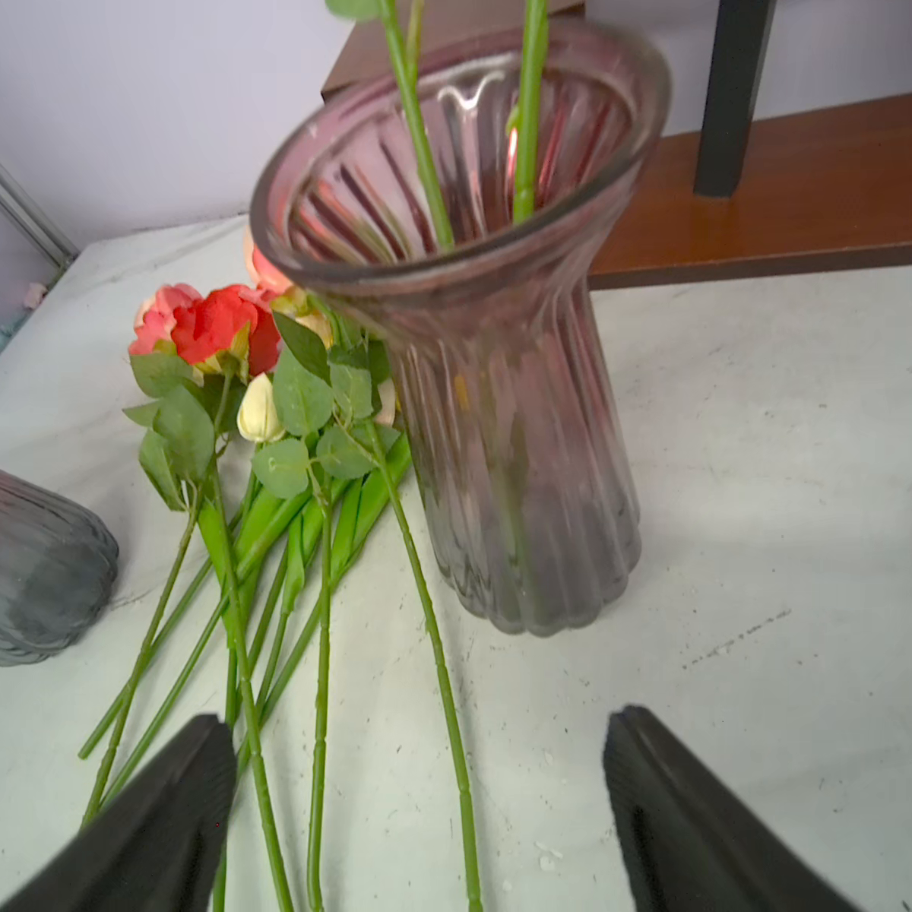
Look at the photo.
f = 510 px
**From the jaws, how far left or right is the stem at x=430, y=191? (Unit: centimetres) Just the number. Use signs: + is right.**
+0.3

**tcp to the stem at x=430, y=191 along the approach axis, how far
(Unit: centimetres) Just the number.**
10.5

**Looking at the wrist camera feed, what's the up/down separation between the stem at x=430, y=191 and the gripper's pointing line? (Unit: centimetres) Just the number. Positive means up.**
+8.3

